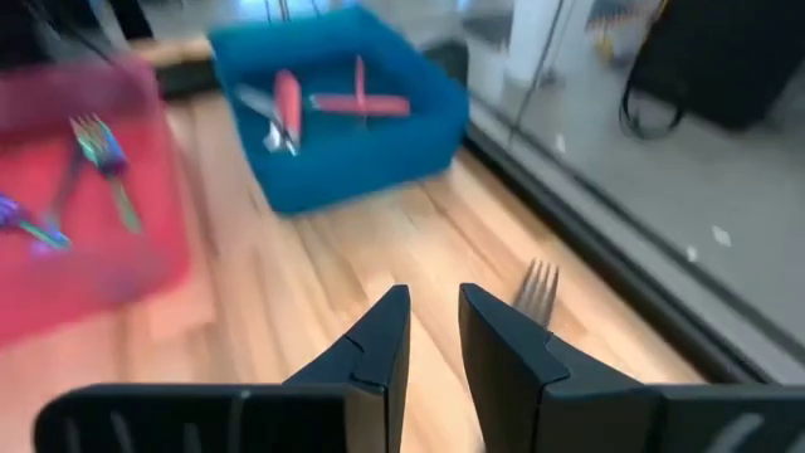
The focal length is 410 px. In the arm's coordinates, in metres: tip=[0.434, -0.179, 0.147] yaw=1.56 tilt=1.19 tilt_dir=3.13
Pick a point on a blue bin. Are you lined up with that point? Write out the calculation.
Blue bin: pixel (333, 100)
Spot straight below the gripper: below the image
Gap right in the image ≈ -0.080 m
Gap up in the image ≈ 0.325 m
Image right, in the arm's axes = (cos(yaw), sin(yaw)) = (cos(1.56), sin(1.56)) = (0.011, 1.000)
Image up, in the arm's axes = (-sin(yaw), cos(yaw)) = (-1.000, 0.011)
Move = gap right * image right + gap up * image up = -0.080 * (0.011, 1.000) + 0.325 * (-1.000, 0.011) = (-0.326, -0.076) m
Target = tip + move = (0.434, -0.179) + (-0.326, -0.076) = (0.108, -0.255) m
Length of the move = sqrt((-0.326)^2 + (-0.076)^2) = 0.335 m
Lined up (within 0.02 m)? 0.335 >= 0.02, so no
